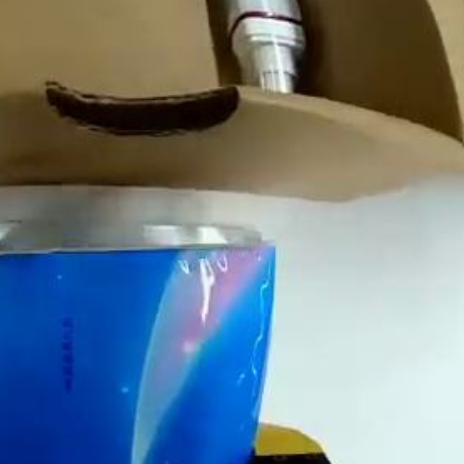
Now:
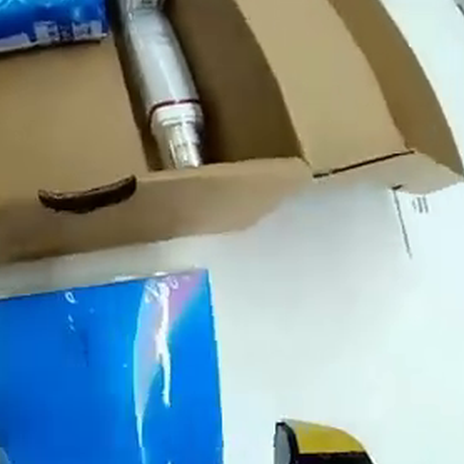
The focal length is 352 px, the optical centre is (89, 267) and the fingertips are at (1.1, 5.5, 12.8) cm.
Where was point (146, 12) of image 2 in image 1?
out of view
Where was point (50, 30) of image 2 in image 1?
out of view
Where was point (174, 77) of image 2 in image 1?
out of view
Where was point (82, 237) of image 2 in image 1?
[122, 166]
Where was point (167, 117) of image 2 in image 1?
[258, 32]
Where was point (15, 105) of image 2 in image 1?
out of view
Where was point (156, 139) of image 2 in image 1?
[237, 58]
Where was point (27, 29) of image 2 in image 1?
out of view
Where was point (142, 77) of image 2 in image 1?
out of view
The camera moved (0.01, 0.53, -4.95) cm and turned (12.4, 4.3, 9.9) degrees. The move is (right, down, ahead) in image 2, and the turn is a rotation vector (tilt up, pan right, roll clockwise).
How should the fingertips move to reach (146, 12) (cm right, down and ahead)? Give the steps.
Match in image 1: out of view, so can't triangulate
Depth by eye: about 17.3 cm
Right of the camera: about 3.5 cm
Down from the camera: about -15.7 cm
Offset = (right, down, depth) - fingertips = (3.5, -15.7, 17.3) - (1.1, 5.5, 12.8) = (2.4, -21.2, 4.5) cm
Would the fingertips close on that exact spot? no
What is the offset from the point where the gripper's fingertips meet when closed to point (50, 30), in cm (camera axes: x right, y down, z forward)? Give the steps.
Match in image 1: out of view, so can't triangulate
Depth by eye: about 18.2 cm
Right of the camera: about -2.4 cm
Down from the camera: about -14.7 cm
Offset = (right, down, depth) - fingertips = (-2.4, -14.7, 18.2) - (1.1, 5.5, 12.8) = (-3.5, -20.2, 5.4) cm
Would the fingertips close on that exact spot? no
